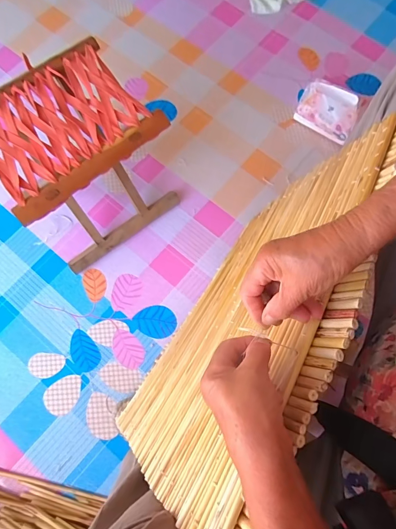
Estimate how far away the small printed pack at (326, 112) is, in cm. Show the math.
Endpoints: (299, 93), (355, 122)
Actual size ≈ 14.8 cm
Apparent size = sqrt((355 - 299)^2 + (122 - 93)^2) = 63 px
Focal length ≈ 340 px
Depth = focal length * actual size / apparent size = 340 * 14.8 / 63 = 79.9 cm
